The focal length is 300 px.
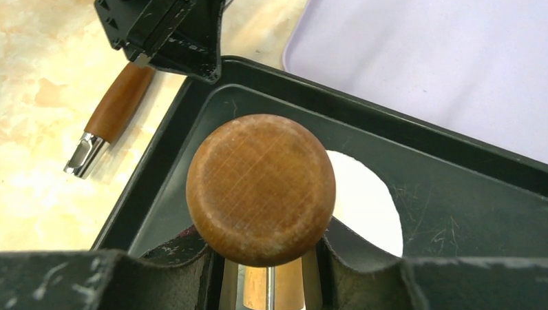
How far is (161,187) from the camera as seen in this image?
9.81 inches

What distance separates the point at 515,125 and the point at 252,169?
0.27 m

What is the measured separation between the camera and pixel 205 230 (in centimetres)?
7.4

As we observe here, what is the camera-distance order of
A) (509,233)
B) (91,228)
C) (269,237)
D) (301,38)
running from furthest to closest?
(301,38), (91,228), (509,233), (269,237)

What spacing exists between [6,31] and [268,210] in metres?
0.39

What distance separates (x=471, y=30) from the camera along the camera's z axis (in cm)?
27.0

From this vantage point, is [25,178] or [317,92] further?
[25,178]

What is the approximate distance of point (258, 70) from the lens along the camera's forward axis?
0.810 feet

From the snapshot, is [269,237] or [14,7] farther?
[14,7]

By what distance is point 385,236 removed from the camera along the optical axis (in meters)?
0.21

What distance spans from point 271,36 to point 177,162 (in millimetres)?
147

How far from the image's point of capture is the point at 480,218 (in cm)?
22.5

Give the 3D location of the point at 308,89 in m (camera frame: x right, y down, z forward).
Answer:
(0.028, -0.053, 0.243)

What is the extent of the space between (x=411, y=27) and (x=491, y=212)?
17.7 cm

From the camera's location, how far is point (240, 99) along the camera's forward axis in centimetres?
26.7

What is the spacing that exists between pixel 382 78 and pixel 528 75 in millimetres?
127

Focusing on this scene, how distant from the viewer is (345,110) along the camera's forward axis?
244mm

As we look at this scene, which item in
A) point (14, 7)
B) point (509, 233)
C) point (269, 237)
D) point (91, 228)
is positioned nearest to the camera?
point (269, 237)

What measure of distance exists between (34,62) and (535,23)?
481 mm

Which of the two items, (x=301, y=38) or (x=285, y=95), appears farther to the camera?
(x=301, y=38)

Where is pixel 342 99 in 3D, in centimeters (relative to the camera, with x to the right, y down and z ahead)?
(5.5, -4.5, 23.8)

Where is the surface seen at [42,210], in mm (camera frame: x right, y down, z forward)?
(-196, 47, 254)

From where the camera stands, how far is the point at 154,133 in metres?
0.24
